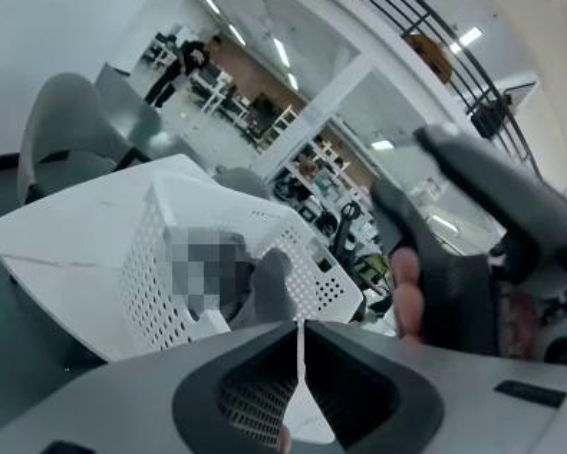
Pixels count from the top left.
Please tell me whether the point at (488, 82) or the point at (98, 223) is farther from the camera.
The point at (488, 82).

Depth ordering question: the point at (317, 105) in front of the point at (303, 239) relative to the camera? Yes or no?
No.

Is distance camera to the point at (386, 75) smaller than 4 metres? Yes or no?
Yes.

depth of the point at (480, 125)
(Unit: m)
2.2 metres.

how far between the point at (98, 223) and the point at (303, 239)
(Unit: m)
0.4 metres.

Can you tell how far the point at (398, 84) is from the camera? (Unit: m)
2.1 metres.

